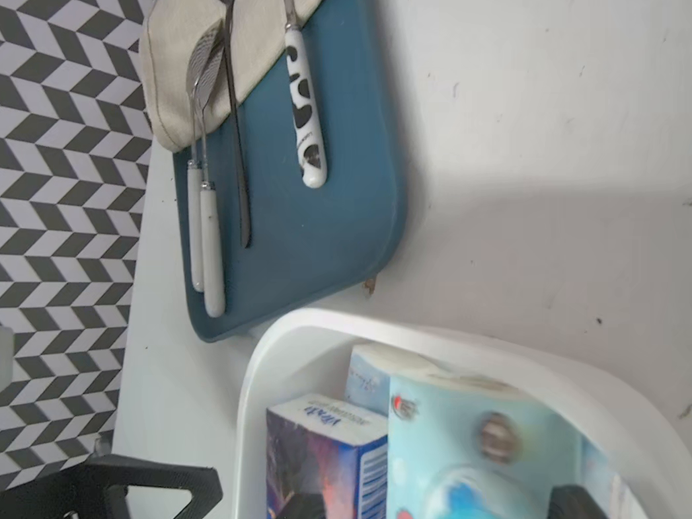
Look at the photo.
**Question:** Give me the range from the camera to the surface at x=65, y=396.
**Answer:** 22.5 inches

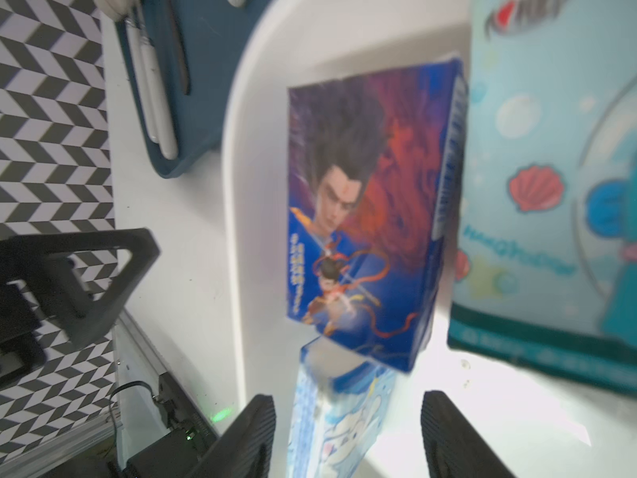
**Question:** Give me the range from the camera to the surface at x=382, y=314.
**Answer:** 2.9 inches

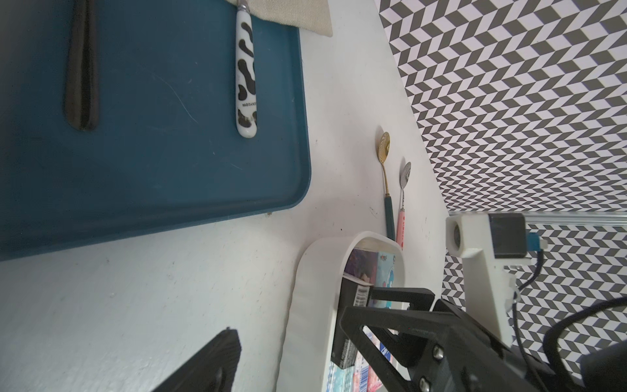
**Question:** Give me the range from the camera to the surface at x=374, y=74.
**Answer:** 15.0 inches

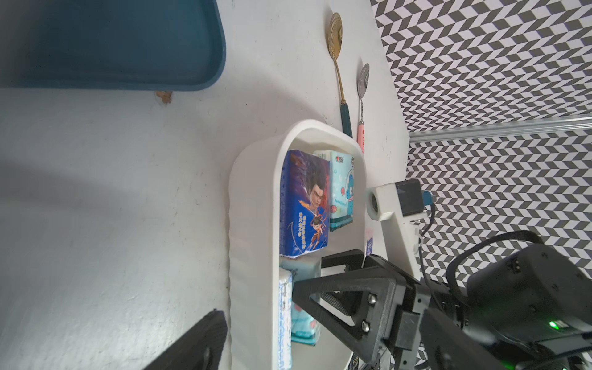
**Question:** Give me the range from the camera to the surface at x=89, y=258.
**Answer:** 4.3 inches

